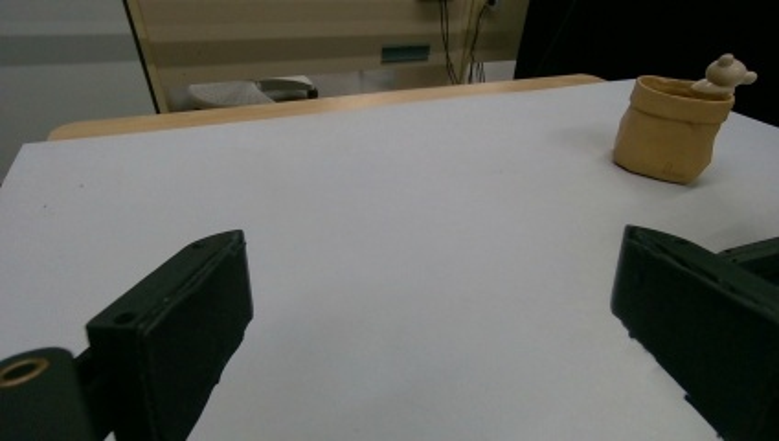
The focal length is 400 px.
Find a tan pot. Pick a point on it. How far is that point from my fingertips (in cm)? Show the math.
Where the fingertips would meet: pixel (423, 247), depth ≈ 11.4 cm
Tan pot: pixel (675, 116), depth ≈ 33.6 cm
Forward = object depth − fingertip depth = 33.6 − 11.4 = 22.2 cm
Right of the fingertips ≈ 23.2 cm
Down from the fingertips ≈ -9.6 cm
Total distance = √(forward² + right² + down²) = √(22.2² + 23.2² + (-9.6)²) = 33.5 cm
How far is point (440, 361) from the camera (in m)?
0.201
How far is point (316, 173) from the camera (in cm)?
34.0
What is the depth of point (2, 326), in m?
0.201
